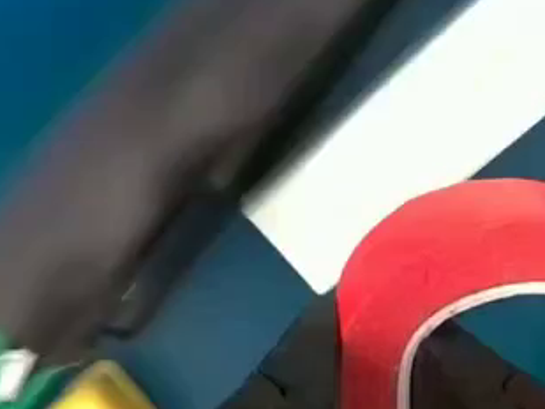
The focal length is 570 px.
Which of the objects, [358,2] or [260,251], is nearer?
[358,2]

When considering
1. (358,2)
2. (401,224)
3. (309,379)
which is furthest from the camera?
(358,2)

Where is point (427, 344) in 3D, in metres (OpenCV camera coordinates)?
(0.023, 0.021, 0.082)

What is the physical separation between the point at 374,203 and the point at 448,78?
0.096 ft

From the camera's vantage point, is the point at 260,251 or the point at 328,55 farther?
the point at 260,251

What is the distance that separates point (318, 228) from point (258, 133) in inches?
0.94

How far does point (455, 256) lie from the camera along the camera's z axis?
79mm

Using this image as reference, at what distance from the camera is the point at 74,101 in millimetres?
159

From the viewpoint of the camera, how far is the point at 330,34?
11.9 cm

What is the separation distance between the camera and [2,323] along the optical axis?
0.144 metres

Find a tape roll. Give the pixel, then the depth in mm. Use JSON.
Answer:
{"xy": [528, 342], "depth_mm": 157}

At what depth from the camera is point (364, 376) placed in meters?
0.082

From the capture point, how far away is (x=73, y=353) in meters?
0.146

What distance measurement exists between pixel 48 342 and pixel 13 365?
1.1cm

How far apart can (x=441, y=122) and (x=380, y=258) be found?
0.040 meters

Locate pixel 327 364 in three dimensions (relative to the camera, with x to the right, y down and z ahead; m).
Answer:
(0.007, 0.022, 0.077)

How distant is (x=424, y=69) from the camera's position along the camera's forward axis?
0.113 metres

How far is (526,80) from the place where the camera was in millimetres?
110
